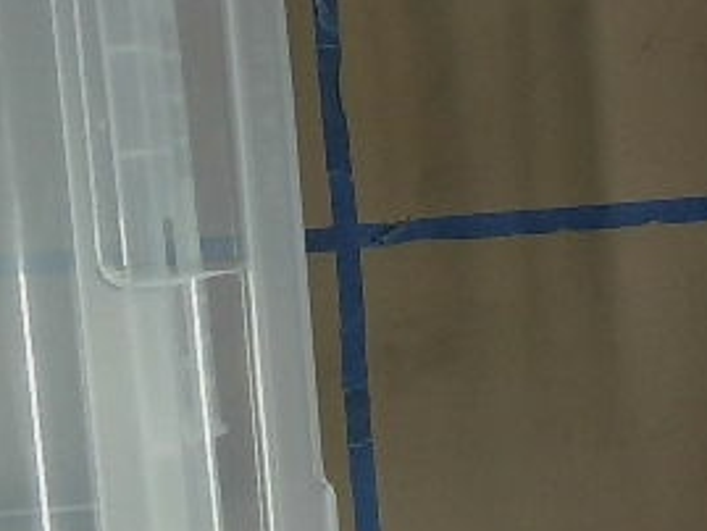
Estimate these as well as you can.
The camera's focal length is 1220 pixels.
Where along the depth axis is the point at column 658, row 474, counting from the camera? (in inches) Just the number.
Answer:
20.0
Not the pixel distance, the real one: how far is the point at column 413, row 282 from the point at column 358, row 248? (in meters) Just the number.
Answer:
0.026
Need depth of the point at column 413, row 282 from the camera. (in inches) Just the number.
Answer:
19.6
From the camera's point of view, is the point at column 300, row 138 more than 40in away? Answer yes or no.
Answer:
no
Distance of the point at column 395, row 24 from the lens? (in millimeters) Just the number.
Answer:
488
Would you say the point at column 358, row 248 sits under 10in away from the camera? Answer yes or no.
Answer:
no
